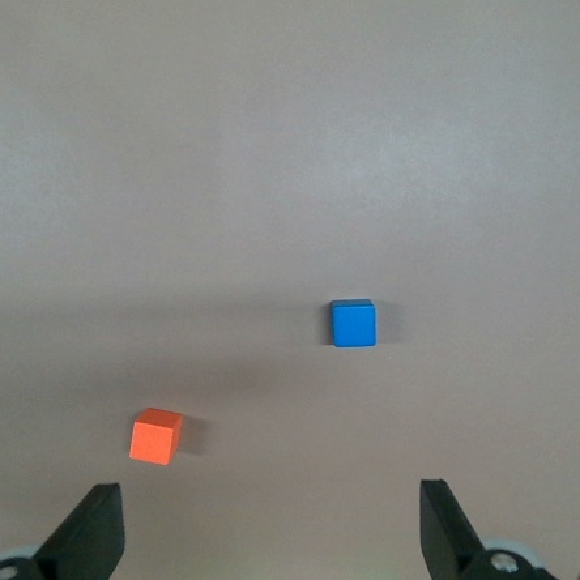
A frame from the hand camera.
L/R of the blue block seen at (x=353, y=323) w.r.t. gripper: right
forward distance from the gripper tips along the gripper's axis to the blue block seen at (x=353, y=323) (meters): 0.43
